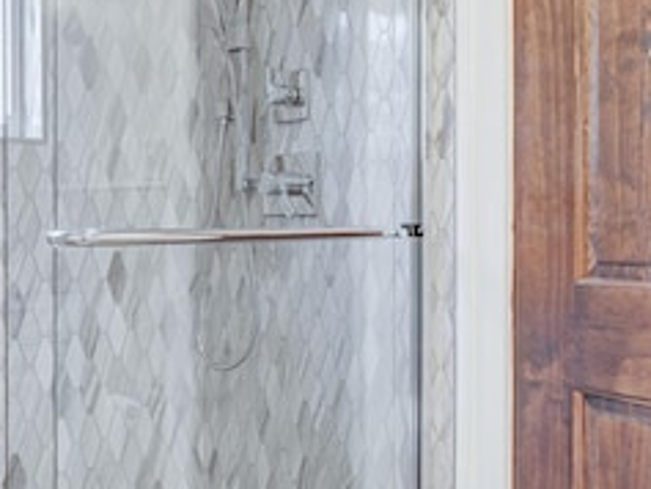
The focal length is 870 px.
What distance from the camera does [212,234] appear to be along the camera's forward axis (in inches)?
64.3

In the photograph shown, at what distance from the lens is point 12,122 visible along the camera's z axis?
57.6 inches

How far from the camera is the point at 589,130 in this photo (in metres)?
1.55

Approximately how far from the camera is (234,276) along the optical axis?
175cm

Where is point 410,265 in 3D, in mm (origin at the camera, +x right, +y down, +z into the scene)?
(158, 39, 1793)

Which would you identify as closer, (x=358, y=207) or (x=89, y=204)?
(x=89, y=204)

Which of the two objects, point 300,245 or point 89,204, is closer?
point 89,204

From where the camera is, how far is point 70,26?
4.67ft

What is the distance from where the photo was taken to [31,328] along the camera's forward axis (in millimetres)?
1502

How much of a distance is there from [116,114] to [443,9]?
667 mm

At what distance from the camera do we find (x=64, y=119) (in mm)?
1427

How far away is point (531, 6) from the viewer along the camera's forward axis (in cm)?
161

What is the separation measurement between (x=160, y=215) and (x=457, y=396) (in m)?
0.66

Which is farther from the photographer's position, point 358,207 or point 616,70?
point 358,207

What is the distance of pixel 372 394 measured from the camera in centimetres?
184

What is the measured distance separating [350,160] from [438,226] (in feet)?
0.71

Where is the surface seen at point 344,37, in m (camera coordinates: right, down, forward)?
(0.03, -0.43, 1.80)

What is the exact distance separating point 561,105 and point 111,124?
78 centimetres

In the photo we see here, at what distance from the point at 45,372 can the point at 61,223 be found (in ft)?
0.90

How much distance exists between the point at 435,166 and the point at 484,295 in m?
0.27

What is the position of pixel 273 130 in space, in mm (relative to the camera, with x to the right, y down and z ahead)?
(-112, -230, 1741)
